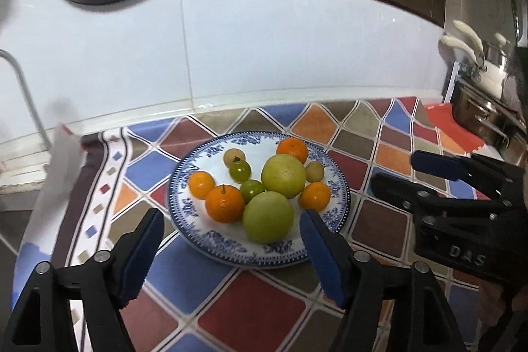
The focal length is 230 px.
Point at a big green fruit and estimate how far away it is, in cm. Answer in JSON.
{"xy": [268, 217], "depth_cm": 19.4}
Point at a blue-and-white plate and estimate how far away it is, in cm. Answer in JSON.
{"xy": [225, 242], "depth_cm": 20.6}
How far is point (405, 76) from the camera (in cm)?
40.0
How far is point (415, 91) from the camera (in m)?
0.426
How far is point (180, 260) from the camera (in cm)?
20.0
